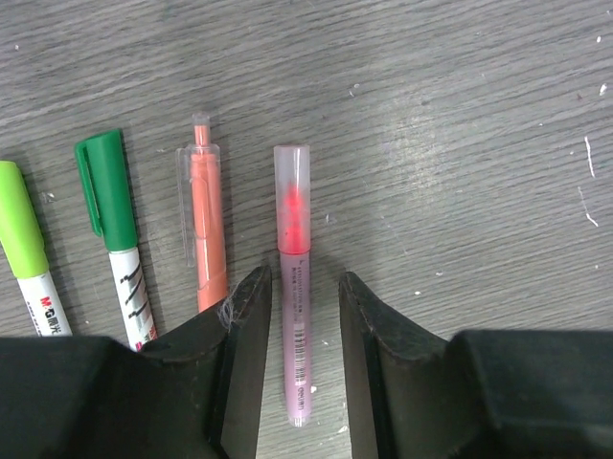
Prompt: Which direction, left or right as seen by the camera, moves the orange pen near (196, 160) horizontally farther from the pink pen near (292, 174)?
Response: Left.

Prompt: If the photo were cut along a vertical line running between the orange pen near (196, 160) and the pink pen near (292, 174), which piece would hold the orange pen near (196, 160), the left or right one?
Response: Left.

